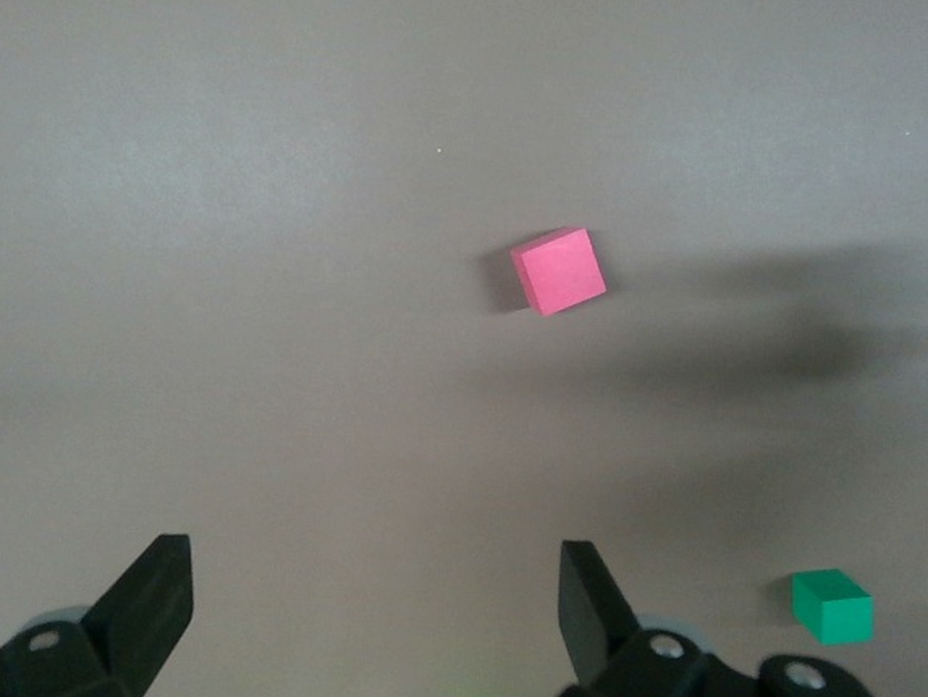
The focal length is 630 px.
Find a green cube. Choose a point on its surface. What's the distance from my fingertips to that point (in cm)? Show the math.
Where the fingertips would meet: pixel (376, 575), depth ~ 16.4 cm
Green cube: pixel (833, 605), depth ~ 61.3 cm
Forward = object depth - fingertip depth = 61.3 - 16.4 = 44.9 cm
Right of the fingertips ~ 42.3 cm
Down from the fingertips ~ 20.1 cm
Distance = sqrt(forward**2 + right**2 + down**2) = sqrt(44.9**2 + 42.3**2 + 20.1**2) = 64.9 cm
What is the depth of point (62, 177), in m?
0.581
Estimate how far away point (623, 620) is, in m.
0.115
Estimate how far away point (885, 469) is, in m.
0.641
